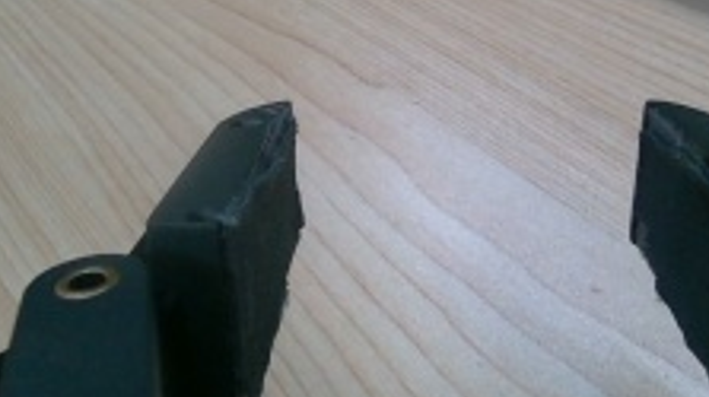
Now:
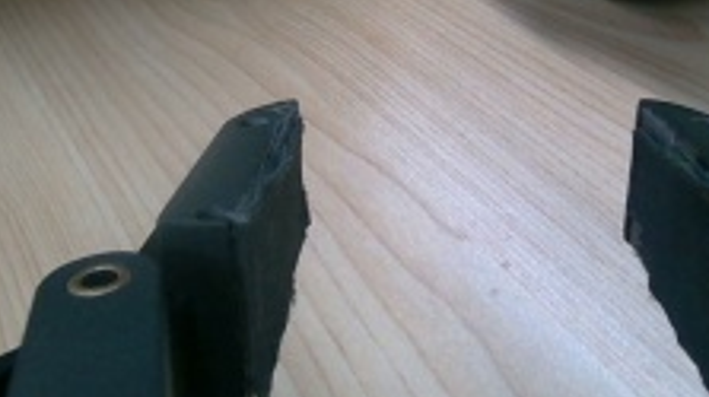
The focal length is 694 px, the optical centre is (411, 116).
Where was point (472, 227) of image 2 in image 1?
[387, 77]
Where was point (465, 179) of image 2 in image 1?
[381, 41]
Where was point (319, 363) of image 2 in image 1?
hidden
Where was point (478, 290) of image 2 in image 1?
[394, 124]
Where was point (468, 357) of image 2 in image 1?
[387, 175]
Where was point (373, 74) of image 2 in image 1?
out of view
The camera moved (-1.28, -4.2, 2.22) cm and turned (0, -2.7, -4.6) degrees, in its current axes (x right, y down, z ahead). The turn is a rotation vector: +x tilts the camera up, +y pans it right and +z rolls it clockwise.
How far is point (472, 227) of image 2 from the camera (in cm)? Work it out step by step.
Same point in image 1: (387, 77)
Lens distortion: small
Corrected for the turn = (387, 77) rotated by (0, 2.7, 4.6) degrees = (423, 77)
Disparity in y = 77 - 227 = -150 px
Pixels from centre = 77 - 116 = -39 px
Depth = (focal length * move down - pixels from centre * move ahead) / disparity = (694 * (-4.2) - (-39) * 2.22) / (-150) = (-2914.8 - (-86.58)) / (-150) = -2828.22 / (-150) = 18.9 cm
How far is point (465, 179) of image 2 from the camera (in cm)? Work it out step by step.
Same point in image 1: (381, 41)
Lens distortion: small
Corrected for the turn = (381, 41) rotated by (0, 2.7, 4.6) degrees = (420, 40)
Disparity in y = 40 - 179 = -139 px
Pixels from centre = 40 - 116 = -76 px
Depth = (focal length * move down - pixels from centre * move ahead) / disparity = (694 * (-4.2) - (-76) * 2.22) / (-139) = (-2914.8 - (-168.72)) / (-139) = -2746.08 / (-139) = 19.8 cm
